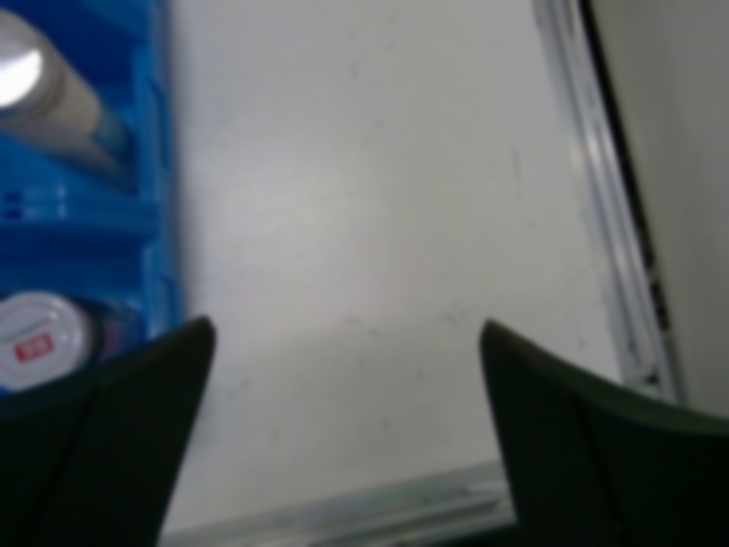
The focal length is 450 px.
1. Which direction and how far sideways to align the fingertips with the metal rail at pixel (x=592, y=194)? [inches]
8.8 in right
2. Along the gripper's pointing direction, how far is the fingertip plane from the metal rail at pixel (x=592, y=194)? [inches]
Approximately 10.0 in
